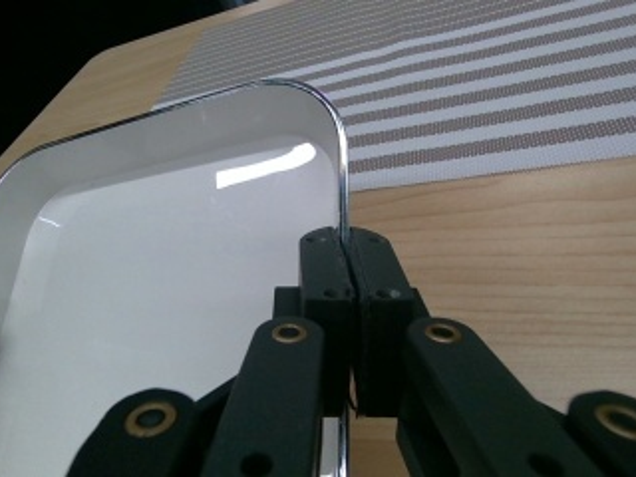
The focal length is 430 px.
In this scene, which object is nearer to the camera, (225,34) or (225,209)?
(225,209)

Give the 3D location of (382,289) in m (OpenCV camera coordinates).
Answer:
(0.012, 0.009, 0.079)

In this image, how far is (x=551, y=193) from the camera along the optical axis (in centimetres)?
19.1

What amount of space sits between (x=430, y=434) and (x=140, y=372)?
0.370 feet

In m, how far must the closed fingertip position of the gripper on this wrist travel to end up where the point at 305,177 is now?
0.06

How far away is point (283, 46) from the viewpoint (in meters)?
0.38

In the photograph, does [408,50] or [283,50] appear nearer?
[408,50]

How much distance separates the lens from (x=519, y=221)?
7.36 inches

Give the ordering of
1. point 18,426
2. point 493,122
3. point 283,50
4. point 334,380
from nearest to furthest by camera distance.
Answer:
point 334,380 → point 18,426 → point 493,122 → point 283,50

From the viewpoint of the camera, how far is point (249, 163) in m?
0.17

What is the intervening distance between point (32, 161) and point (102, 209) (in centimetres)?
3.9

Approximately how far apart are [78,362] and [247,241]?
7.9cm

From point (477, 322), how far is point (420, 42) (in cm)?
22.4

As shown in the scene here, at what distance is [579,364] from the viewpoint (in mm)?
144

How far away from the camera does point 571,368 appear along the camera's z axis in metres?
0.14

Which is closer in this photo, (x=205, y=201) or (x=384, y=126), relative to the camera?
(x=205, y=201)

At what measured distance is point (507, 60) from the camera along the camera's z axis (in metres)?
0.26

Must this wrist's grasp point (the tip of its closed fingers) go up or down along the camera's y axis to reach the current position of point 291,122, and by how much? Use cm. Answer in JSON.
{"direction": "up", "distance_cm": 5.3}

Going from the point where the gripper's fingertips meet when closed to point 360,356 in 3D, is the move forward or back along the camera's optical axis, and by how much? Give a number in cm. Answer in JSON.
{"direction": "back", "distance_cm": 3.5}

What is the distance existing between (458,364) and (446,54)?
27.2cm

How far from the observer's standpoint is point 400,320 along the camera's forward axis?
0.08 metres

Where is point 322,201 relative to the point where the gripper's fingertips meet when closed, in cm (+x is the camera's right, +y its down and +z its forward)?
(-0.4, -2.2, 4.1)

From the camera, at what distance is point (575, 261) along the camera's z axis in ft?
0.55

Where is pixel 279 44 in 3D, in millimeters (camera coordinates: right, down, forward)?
(-35, -174, 386)

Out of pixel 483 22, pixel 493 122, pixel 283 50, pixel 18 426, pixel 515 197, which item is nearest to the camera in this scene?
pixel 18 426

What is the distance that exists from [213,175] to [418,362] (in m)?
0.13

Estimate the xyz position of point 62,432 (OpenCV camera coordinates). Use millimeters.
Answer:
(-88, 67, 145)
